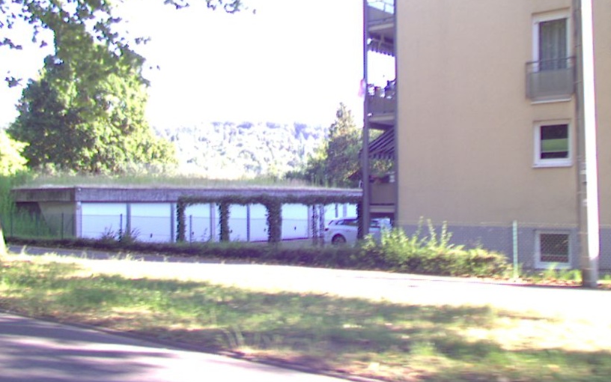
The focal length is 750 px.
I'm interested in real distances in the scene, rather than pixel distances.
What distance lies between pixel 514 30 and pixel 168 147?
41.8 m

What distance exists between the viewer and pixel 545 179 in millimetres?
19250

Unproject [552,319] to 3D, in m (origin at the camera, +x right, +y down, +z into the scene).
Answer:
(2.79, 1.41, 8.58)

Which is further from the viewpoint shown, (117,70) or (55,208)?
(55,208)

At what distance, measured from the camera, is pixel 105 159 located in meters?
63.3

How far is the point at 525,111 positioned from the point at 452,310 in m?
11.6

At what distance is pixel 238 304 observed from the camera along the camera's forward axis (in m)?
9.71

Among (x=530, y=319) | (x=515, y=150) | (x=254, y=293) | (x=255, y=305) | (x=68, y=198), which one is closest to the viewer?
(x=530, y=319)

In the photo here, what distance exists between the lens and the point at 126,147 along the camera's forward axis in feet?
186

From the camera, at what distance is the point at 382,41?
23283 millimetres

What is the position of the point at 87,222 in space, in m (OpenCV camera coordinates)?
(-9.50, 1.33, 32.19)

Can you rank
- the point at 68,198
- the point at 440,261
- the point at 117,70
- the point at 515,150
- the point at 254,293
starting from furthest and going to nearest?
the point at 68,198 → the point at 515,150 → the point at 440,261 → the point at 117,70 → the point at 254,293

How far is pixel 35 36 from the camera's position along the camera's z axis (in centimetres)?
1393

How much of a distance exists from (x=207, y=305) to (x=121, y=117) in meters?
48.4

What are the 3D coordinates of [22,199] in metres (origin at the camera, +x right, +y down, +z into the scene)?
(-13.11, 0.39, 33.99)

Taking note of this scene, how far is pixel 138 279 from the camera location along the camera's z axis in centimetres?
1213

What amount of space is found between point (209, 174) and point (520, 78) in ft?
89.1

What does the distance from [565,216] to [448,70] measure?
16.5 feet

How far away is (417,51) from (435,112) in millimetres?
1854

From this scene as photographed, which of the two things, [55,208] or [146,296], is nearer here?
[146,296]

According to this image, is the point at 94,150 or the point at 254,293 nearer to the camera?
the point at 254,293

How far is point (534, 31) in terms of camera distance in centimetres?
1956

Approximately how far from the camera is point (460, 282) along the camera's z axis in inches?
543
